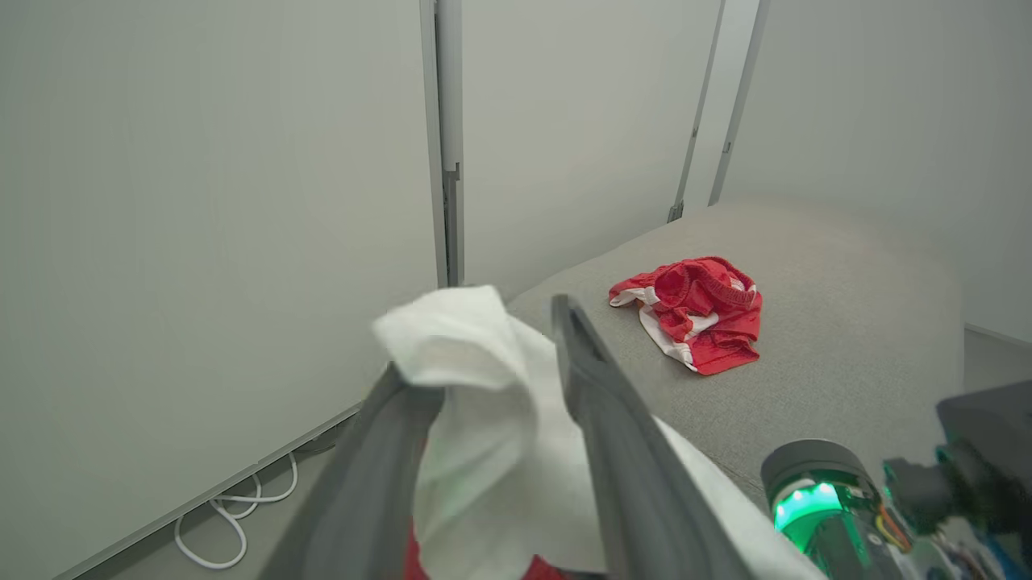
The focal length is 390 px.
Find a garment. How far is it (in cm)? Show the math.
Pixel: (700, 299)
Endpoints: (648, 333), (760, 295)
Apparent span = √((760 - 648)² + (333 - 295)²) = 118 px
Physical span ≈ 13.8 cm
Distance = focal length × physical span / apparent span = 390 × 13.8 / 118 = 45.6 cm
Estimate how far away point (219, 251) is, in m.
0.503
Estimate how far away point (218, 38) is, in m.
0.426
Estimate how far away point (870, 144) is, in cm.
107.0
